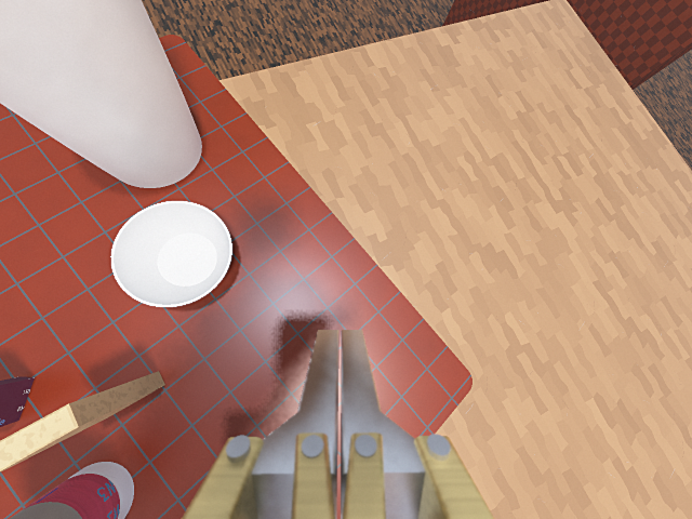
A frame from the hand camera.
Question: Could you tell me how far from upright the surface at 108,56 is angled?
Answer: 2°

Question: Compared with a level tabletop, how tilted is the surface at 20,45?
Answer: 89°

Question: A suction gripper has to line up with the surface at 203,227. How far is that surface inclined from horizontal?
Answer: 53°

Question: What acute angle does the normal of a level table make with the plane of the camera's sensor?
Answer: 74°

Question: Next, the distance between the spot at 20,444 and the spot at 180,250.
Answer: 13.4 cm

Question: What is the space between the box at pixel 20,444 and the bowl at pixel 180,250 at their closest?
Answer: 4.7 cm

